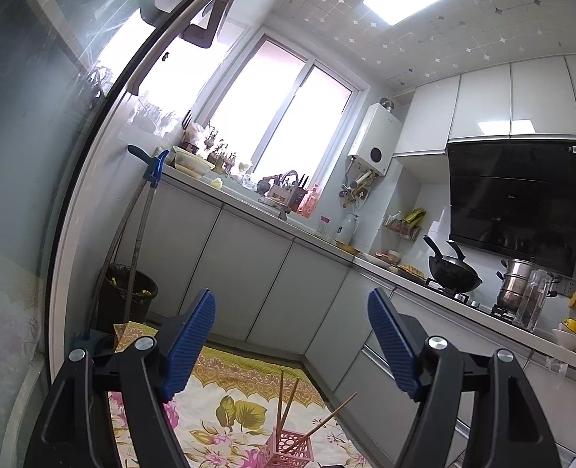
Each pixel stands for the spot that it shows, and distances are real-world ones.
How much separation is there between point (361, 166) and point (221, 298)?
4.757 feet

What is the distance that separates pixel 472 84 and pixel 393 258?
55.61 inches

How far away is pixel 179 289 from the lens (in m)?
1.143

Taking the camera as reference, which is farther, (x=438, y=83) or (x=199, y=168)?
(x=438, y=83)

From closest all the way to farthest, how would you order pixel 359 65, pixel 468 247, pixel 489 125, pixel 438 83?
pixel 489 125 < pixel 468 247 < pixel 438 83 < pixel 359 65

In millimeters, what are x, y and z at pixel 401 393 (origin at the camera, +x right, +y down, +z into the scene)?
(454, 652, 813)

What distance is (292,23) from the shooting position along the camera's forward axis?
5.207 feet

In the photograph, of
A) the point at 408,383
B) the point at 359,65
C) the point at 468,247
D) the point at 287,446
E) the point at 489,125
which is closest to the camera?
the point at 408,383

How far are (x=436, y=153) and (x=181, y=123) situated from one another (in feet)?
5.076

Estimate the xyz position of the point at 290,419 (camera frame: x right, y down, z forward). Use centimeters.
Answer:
(0.4, 48.5, 53.8)

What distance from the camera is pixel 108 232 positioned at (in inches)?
30.56

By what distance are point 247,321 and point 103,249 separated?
818mm

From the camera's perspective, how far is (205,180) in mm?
1380

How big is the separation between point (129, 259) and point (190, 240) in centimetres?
32.2

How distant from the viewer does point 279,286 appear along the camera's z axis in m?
1.326

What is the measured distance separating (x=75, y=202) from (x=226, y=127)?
67.51 inches

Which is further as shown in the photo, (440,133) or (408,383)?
(440,133)

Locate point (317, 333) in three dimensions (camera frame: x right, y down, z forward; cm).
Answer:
(17.6, 60.5, 146.4)

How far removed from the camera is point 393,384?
34.19 inches

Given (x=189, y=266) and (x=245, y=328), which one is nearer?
(x=189, y=266)

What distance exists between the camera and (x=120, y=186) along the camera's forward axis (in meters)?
0.720

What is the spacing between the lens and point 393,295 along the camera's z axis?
3.593 ft

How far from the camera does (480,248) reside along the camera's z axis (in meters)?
1.220
